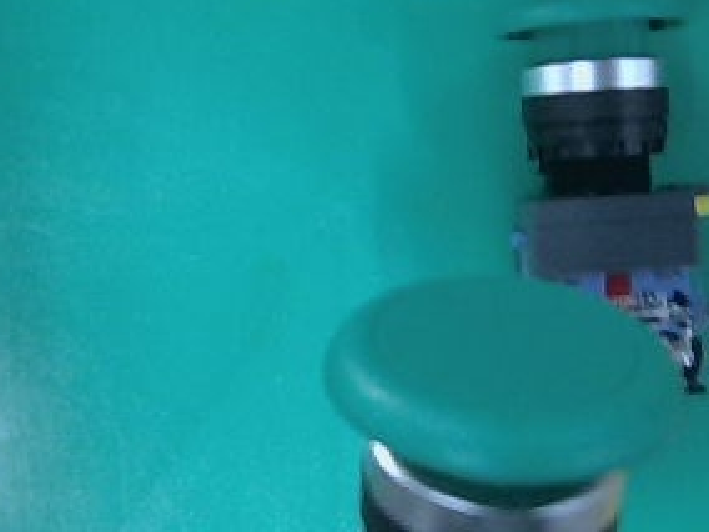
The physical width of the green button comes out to 3.7 cm.
